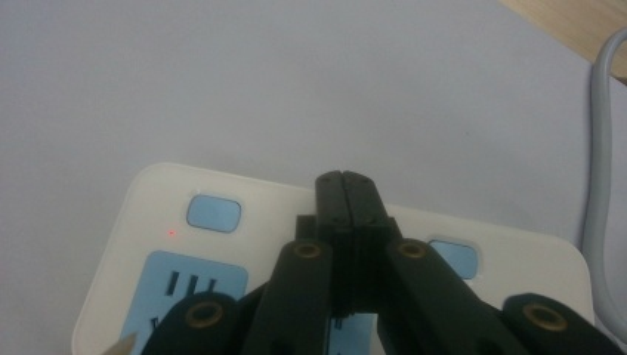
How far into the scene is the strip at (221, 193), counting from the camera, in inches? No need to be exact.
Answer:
The depth is 4 inches.
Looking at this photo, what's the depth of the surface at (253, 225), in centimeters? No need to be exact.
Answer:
About 11 centimeters from the camera.
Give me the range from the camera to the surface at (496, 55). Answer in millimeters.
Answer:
176 millimeters or so.
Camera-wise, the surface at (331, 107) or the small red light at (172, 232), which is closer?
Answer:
Pretty sure it's the small red light at (172, 232).
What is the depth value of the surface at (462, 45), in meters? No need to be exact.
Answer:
Estimated at 0.18 meters.
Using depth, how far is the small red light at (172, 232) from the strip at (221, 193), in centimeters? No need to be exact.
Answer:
About 2 centimeters, straight-line.
